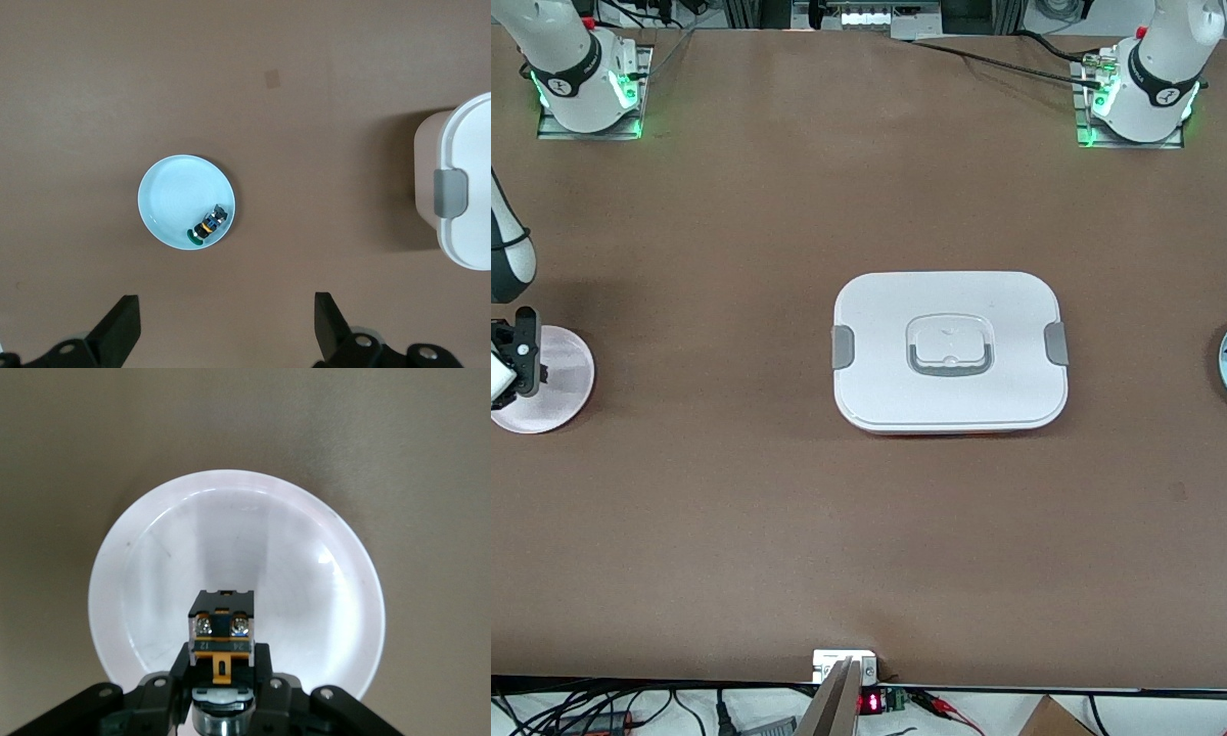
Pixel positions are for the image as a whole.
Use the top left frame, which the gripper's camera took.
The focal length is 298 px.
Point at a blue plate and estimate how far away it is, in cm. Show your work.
Position in the image: (172, 191)
Endpoints: (137, 202), (235, 202)
Size in pixels = 235 − 137 = 98 px
Physical size ≈ 18.7 cm
Depth = focal length × physical size / size in pixels = 298 × 18.7 / 98 = 56.9 cm
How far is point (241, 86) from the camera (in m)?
0.514
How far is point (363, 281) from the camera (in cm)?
57.9
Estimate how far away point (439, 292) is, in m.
0.571
